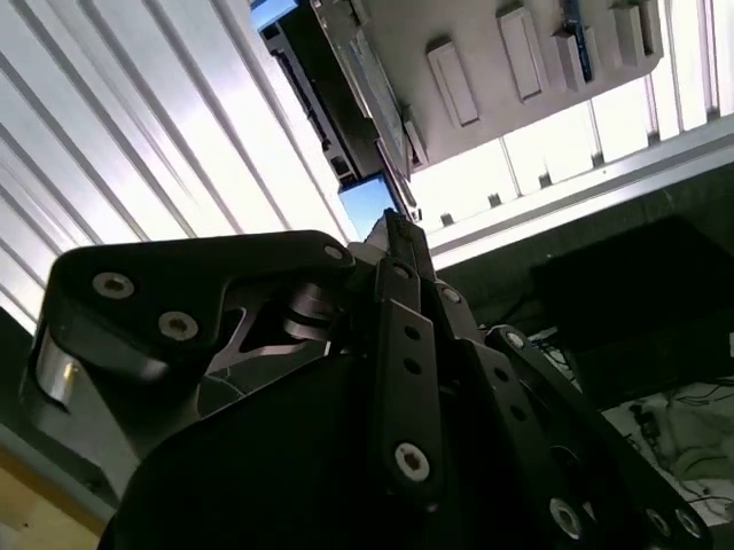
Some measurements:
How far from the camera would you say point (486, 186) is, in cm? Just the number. 35.0
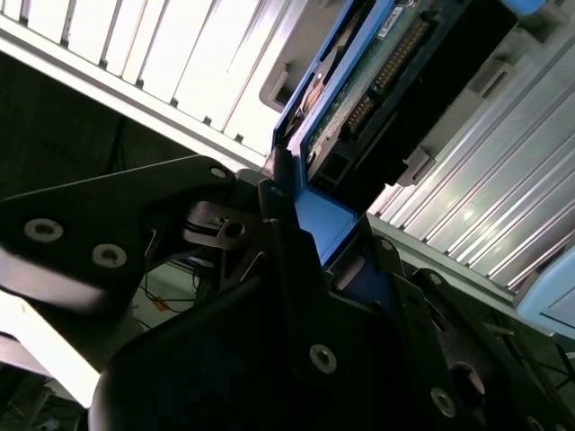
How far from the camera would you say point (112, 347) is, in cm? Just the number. 6.6
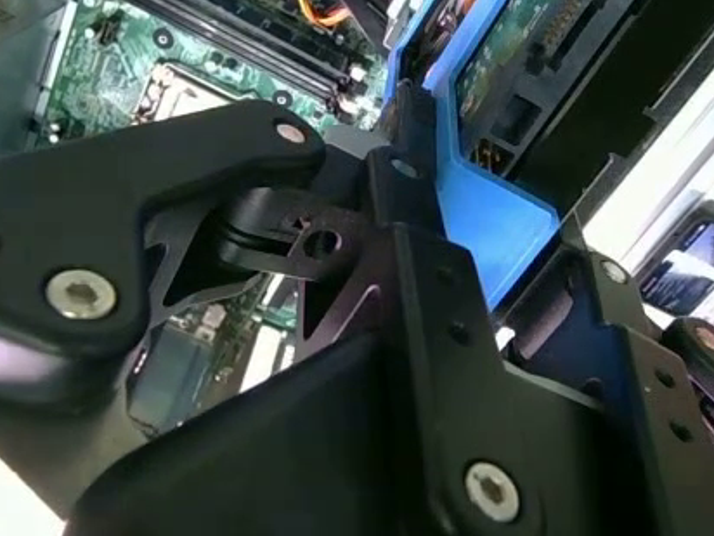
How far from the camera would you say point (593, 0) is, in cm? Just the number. 11.2
